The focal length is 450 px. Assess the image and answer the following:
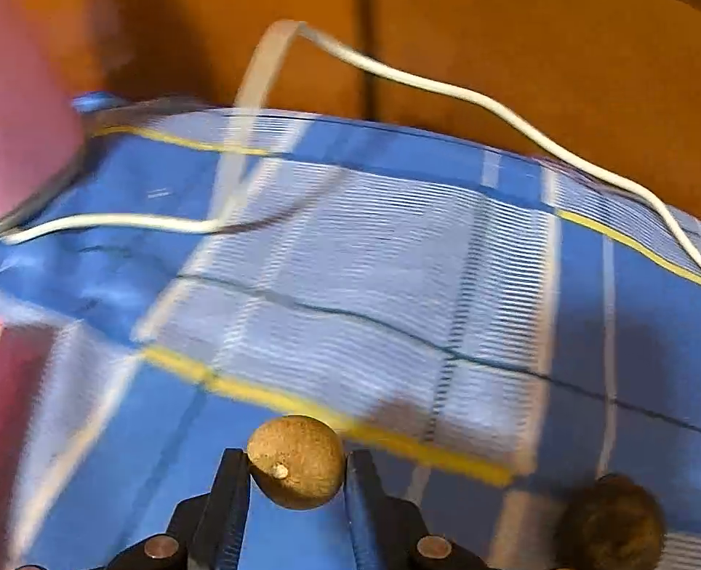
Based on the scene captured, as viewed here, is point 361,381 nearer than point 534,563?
No

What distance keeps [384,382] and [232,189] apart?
0.145 metres

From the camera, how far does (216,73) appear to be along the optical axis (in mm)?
323

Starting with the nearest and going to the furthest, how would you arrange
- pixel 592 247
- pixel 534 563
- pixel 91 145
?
pixel 534 563
pixel 592 247
pixel 91 145

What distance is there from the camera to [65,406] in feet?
0.511

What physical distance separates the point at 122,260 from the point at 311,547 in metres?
0.166

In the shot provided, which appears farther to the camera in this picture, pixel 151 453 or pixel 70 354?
pixel 70 354

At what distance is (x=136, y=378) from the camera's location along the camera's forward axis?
0.554ft

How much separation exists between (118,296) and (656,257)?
298mm

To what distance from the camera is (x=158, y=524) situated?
0.436 feet

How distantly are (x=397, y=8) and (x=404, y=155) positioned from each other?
10.5cm

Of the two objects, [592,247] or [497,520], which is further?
[592,247]

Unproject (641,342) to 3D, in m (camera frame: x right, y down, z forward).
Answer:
(0.147, 0.023, 0.190)

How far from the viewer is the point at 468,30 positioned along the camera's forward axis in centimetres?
25.1

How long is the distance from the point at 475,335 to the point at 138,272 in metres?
0.163

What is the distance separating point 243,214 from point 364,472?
168 millimetres

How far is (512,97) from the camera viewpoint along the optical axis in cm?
27.6

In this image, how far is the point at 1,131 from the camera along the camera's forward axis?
7.89 inches

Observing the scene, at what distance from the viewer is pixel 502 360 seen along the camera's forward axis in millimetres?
183

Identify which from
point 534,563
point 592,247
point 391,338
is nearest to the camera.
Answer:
point 534,563

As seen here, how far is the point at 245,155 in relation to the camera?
0.271 m

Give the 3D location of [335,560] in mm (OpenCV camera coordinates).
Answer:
(-3, 93, 131)

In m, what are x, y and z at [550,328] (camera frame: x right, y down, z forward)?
(0.093, 0.018, 0.192)
